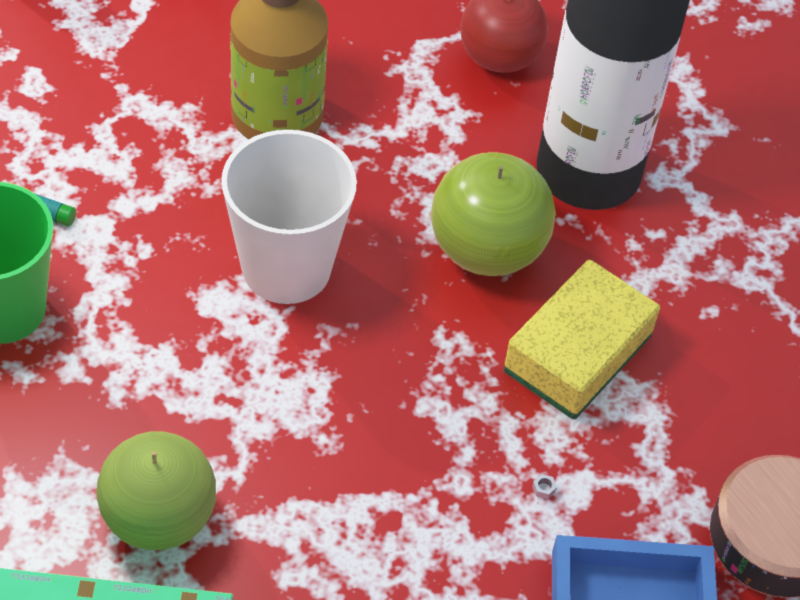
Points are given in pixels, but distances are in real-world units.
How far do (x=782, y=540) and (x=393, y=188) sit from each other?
37.3cm

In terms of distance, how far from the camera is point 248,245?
1.20 meters

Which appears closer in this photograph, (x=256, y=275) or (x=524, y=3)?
(x=256, y=275)

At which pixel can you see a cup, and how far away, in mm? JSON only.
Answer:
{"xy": [288, 199], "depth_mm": 1258}

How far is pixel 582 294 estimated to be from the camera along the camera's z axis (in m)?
1.23

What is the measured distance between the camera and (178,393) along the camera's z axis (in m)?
1.20

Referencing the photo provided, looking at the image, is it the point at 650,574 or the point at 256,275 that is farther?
the point at 256,275

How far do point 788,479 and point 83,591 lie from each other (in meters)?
0.43

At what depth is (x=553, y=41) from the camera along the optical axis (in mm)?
1409

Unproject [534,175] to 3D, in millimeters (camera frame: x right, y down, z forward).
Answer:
(89, -82, 1239)

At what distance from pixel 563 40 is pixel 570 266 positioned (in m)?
0.16

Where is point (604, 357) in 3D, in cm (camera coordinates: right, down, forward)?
(13.0, 3.7, 119.9)

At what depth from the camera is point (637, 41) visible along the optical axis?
1179mm

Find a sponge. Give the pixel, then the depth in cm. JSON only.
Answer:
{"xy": [581, 339], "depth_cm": 120.6}

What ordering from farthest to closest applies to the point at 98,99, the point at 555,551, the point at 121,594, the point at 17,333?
the point at 98,99
the point at 17,333
the point at 555,551
the point at 121,594

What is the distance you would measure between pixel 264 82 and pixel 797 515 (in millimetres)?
455

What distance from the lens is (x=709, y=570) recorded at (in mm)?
1129

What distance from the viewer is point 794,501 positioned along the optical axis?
114.6 centimetres

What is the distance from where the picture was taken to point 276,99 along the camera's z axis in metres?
1.29
